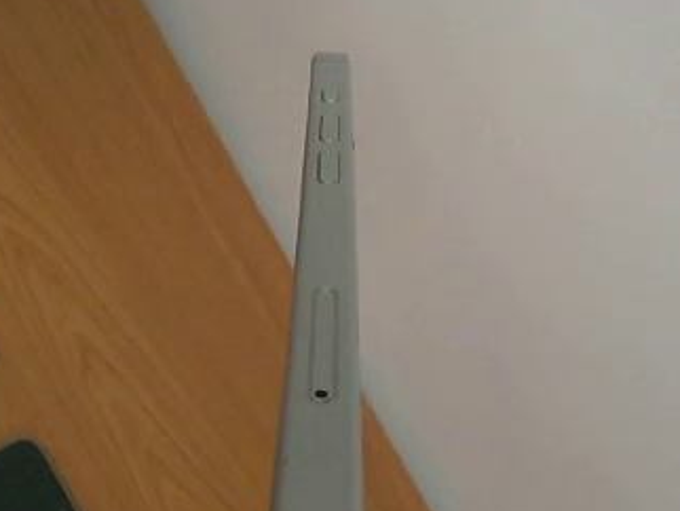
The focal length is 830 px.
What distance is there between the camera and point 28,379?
40.9 centimetres

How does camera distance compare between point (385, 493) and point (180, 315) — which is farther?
point (385, 493)

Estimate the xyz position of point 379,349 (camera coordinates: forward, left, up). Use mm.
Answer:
(607, -28, -69)

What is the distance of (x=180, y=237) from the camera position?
20.81 inches

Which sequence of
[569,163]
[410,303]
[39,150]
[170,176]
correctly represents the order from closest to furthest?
[39,150] → [569,163] → [170,176] → [410,303]

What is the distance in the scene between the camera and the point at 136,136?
530mm

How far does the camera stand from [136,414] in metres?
0.451

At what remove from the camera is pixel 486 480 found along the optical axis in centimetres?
60.5

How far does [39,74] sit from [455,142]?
0.257 m

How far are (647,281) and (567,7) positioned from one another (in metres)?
0.168

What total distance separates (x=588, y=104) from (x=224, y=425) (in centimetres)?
28.5

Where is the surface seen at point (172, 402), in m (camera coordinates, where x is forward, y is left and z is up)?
(0.474, 0.098, -0.085)

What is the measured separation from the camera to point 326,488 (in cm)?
8.4

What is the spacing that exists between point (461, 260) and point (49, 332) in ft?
0.876

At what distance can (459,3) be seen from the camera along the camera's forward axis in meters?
0.494

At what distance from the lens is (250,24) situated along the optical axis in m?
0.562

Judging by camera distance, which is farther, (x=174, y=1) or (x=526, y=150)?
(x=174, y=1)

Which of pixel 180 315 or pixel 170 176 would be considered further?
pixel 170 176

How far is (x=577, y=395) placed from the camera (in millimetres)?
550

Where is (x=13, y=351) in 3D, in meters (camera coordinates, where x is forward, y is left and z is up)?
(0.409, 0.165, -0.048)

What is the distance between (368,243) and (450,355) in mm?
97

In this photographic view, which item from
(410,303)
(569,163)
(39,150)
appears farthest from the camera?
(410,303)

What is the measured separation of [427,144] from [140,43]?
0.209 metres
